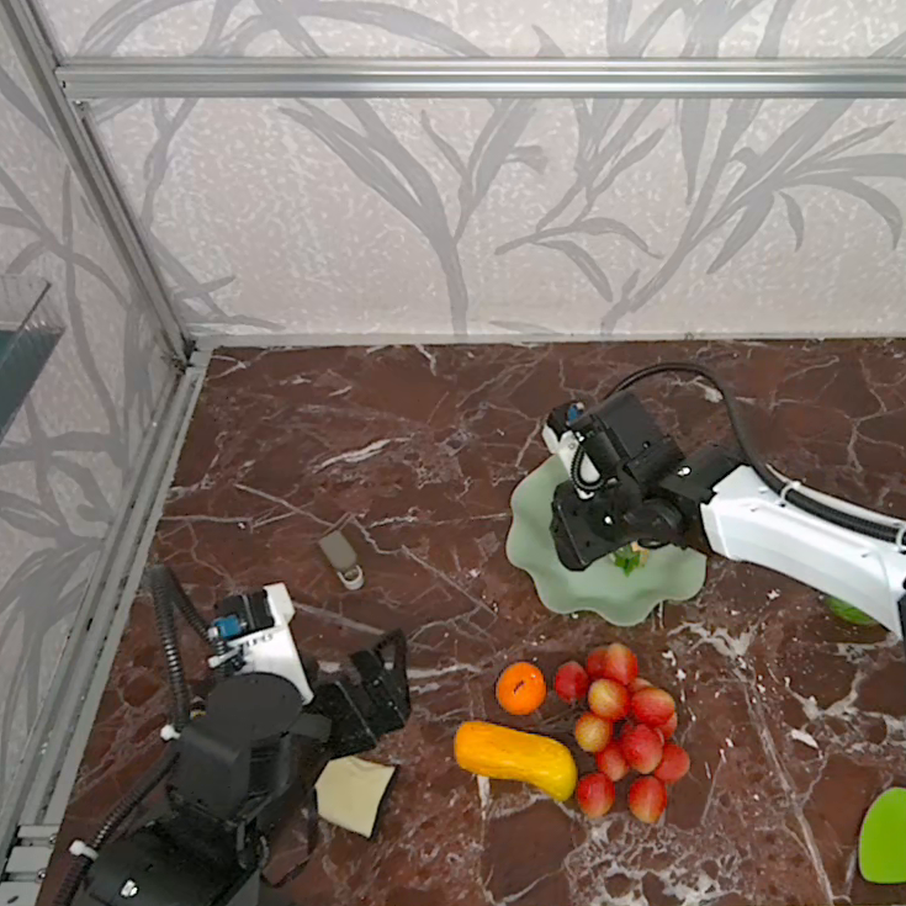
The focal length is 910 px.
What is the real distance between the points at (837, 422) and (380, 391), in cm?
59.2
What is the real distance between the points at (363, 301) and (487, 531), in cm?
38.7
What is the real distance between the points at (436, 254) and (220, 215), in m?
0.268
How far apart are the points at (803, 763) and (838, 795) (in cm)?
4.2
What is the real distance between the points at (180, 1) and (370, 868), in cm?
86.2
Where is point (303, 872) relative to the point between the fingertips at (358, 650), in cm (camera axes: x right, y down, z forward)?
-0.4, 11.6, -14.3
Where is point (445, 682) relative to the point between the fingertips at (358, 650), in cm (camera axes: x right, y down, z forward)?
5.1, 7.5, 16.8
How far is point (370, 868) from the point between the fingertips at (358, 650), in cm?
21.8
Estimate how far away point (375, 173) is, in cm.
107.8
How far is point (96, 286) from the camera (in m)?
1.084
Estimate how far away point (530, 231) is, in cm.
114.9
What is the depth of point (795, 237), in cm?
116.1
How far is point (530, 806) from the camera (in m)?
0.855
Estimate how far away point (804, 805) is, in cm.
85.7
